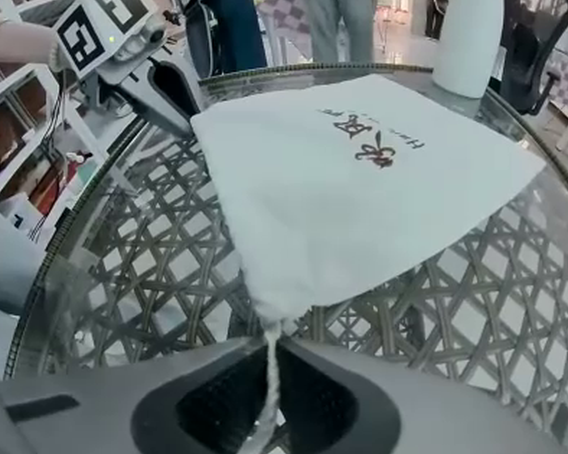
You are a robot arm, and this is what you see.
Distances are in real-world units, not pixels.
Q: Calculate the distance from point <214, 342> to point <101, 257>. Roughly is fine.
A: 0.15 meters.
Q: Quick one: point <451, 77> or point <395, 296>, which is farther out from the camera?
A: Point <451, 77>.
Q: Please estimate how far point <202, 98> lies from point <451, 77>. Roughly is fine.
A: 0.37 meters.
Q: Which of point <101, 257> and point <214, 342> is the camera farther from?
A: Point <101, 257>.
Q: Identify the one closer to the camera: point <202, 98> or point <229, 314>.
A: Point <229, 314>.
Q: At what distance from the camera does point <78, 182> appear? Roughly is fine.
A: 1.09 meters.
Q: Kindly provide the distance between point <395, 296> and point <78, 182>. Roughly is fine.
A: 1.75 meters.
